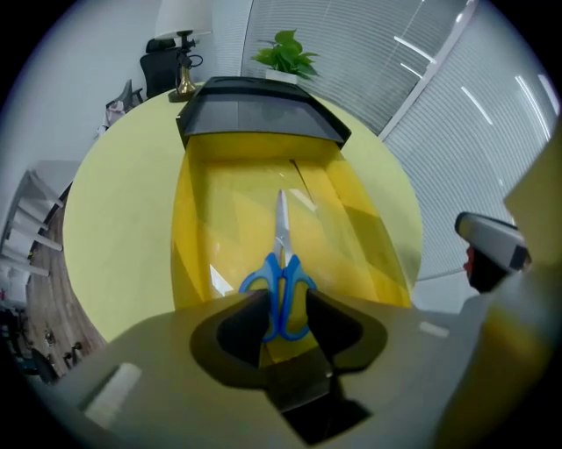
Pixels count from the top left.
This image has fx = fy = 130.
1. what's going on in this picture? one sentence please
a gripper is held over a yellow box with blue-handled scissors in it, on a round table that also has a lamp and a green plant.
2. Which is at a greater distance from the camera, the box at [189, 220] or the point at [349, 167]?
That would be the point at [349, 167].
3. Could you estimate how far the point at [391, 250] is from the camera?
The camera is 4.6 inches from the point at [391, 250].
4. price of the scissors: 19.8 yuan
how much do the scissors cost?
the scissors cost 19.8 yuan.
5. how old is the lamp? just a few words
can't tell from the photo
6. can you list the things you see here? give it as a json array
["scissors", "storage box", "round table", "lamp", "potted plant", "window blinds", "gripper"]
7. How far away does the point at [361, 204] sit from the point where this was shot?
It's roughly 5.9 inches from the lens.
